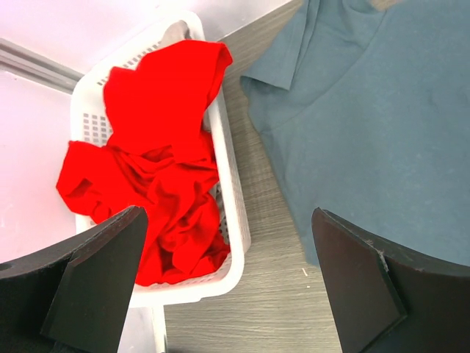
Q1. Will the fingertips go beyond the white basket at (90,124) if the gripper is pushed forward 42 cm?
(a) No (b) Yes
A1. (b)

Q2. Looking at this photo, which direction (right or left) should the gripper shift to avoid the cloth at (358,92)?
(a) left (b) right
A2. (a)

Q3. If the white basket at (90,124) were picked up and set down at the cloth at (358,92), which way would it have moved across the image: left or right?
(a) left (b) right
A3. (b)

